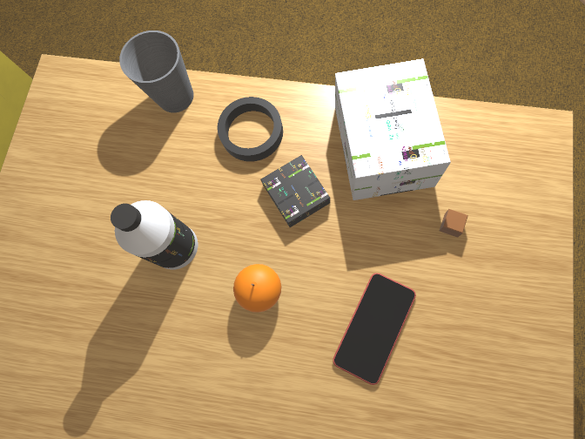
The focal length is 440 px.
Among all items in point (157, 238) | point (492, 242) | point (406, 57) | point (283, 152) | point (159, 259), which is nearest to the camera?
point (157, 238)

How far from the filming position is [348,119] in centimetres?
59.8

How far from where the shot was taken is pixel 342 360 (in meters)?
0.601

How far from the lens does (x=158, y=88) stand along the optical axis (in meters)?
0.647

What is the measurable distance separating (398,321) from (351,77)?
34.4 cm

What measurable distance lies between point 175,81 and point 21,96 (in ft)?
1.389

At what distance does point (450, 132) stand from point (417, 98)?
0.118m

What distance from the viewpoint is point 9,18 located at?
170.0 centimetres

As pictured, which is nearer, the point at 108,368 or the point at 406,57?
the point at 108,368

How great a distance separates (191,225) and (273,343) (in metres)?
0.216

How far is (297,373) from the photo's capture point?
61.0 centimetres

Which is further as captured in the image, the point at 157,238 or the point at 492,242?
the point at 492,242

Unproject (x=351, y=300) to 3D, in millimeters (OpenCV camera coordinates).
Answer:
(84, 114, 629)

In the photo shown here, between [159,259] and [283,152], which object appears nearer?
[159,259]

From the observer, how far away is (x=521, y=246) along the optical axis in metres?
0.626

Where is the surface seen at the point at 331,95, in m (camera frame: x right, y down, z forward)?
(0.063, -0.201, 0.717)

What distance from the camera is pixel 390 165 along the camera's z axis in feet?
1.888

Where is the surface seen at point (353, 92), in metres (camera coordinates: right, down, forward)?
(0.084, -0.174, 0.608)

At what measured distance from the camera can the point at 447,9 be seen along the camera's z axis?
5.079 feet

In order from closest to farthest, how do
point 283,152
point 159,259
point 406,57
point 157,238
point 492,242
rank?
point 157,238 < point 159,259 < point 492,242 < point 283,152 < point 406,57

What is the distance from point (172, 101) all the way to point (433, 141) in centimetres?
39.6

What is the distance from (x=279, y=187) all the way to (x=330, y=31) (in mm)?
1110

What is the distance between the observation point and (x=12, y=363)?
651 mm
